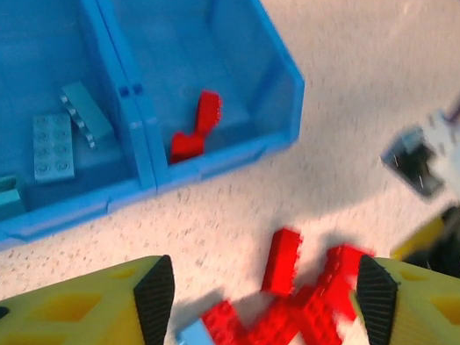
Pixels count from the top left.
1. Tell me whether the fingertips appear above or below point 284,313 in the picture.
Above
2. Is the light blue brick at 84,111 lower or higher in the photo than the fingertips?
Higher
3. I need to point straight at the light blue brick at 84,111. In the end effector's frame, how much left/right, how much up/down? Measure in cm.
Left: 17.5 centimetres and down: 4.4 centimetres
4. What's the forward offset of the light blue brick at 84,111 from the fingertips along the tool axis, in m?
0.236 metres
